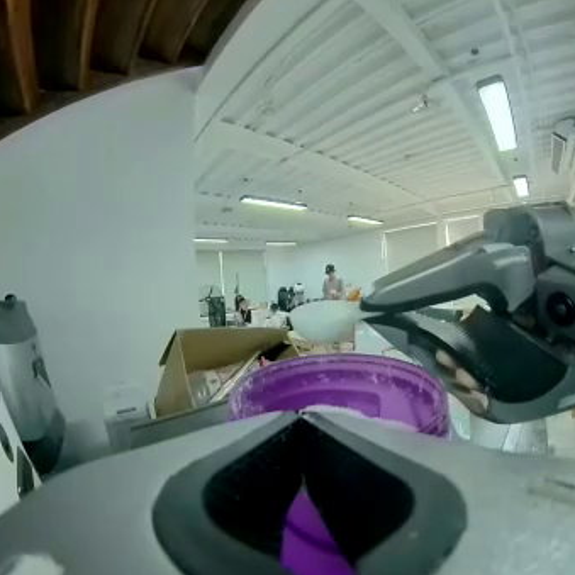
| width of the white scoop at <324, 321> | 4.7 centimetres |
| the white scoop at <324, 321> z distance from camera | 17.1 centimetres |
